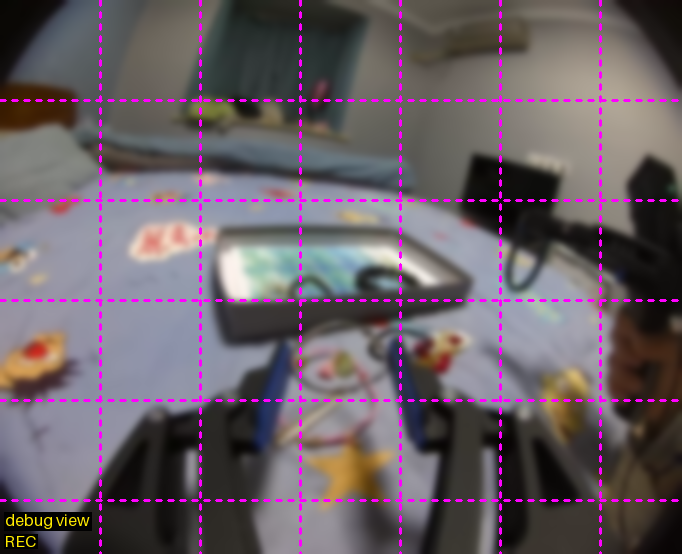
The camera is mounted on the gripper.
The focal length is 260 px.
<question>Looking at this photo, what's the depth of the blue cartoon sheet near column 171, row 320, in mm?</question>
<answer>192 mm</answer>
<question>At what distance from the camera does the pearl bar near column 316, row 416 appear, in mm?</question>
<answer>145 mm</answer>
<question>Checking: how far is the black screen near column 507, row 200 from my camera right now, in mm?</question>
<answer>1354 mm</answer>
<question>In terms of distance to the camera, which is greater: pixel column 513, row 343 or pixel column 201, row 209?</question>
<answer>pixel column 201, row 209</answer>
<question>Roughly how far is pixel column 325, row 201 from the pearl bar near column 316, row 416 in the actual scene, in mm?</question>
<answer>681 mm</answer>
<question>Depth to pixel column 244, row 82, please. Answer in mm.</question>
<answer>1997 mm</answer>
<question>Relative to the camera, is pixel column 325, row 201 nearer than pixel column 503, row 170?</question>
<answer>yes</answer>
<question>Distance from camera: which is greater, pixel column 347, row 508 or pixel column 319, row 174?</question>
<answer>pixel column 319, row 174</answer>
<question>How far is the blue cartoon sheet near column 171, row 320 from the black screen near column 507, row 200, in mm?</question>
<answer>1749 mm</answer>
